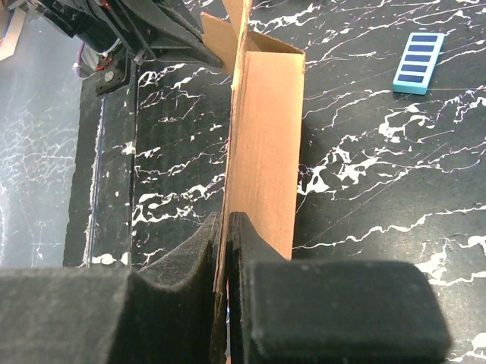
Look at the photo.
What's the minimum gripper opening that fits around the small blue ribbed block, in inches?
Close to 1.2 in.

